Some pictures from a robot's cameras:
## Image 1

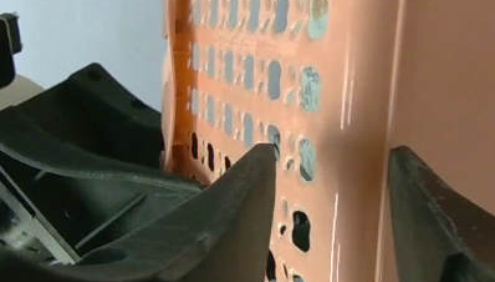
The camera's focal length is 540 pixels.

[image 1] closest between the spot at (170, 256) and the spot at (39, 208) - the spot at (170, 256)
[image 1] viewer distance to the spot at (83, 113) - 32.0 cm
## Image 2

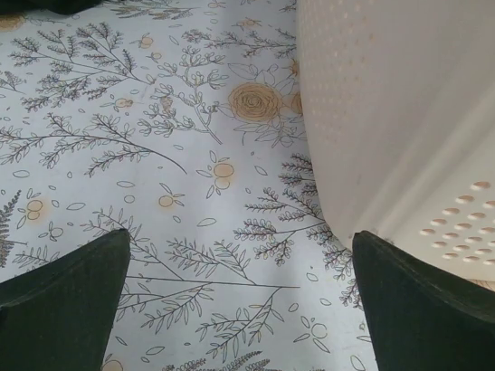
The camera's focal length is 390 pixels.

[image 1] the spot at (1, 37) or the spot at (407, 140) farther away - the spot at (1, 37)
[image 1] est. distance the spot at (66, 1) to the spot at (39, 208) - 60.5 cm
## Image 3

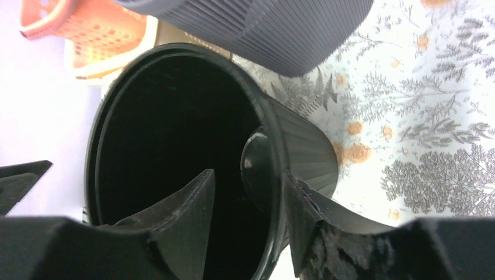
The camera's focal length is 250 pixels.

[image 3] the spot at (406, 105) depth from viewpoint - 35.1 cm
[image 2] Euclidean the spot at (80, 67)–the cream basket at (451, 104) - 27.0 cm
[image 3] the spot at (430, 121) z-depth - 33.5 cm
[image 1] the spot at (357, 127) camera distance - 14.8 cm
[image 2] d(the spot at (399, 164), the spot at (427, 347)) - 6.5 cm
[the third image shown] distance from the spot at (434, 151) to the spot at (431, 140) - 1.7 cm
